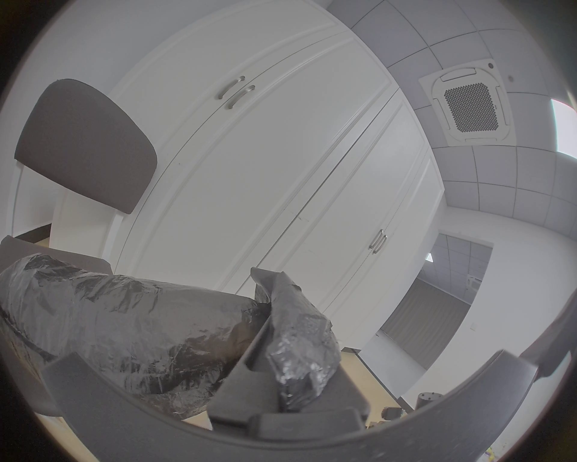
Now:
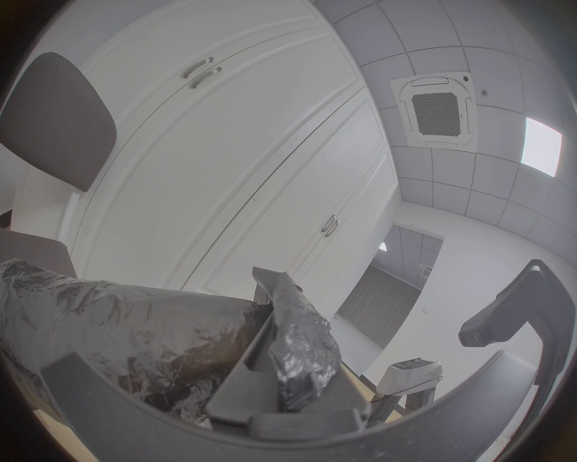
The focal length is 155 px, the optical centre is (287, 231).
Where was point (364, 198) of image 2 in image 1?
[412, 208]
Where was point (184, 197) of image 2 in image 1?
[229, 218]
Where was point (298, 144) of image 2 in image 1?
[341, 157]
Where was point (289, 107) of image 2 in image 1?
[328, 119]
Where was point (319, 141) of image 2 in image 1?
[362, 151]
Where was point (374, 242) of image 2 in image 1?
[422, 254]
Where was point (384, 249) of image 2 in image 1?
[431, 260]
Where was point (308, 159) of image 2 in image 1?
[352, 171]
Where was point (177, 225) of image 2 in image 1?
[222, 245]
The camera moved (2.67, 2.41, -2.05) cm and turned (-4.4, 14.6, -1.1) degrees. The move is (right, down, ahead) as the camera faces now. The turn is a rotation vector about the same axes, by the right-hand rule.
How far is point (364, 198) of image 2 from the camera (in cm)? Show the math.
In image 1: (412, 208)
Lens distortion: too large to triangulate
Estimated depth: about 85.9 cm
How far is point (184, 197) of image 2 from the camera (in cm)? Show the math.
In image 1: (229, 218)
Lens distortion: too large to triangulate
Estimated depth: about 39.8 cm
